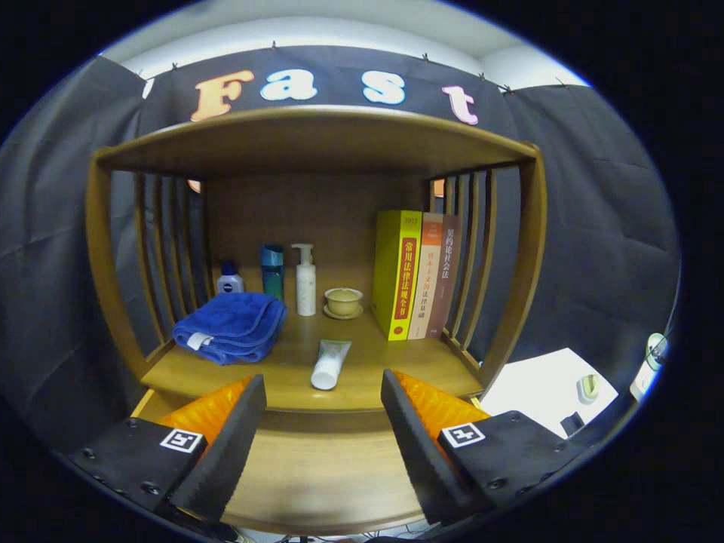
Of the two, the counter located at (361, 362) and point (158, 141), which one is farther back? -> the counter located at (361, 362)
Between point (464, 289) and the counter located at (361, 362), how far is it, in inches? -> 9.7 inches
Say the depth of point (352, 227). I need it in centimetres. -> 59.0 centimetres
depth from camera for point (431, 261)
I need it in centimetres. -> 45.5 centimetres
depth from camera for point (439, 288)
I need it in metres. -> 0.471 metres
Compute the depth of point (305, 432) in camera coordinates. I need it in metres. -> 0.348 metres
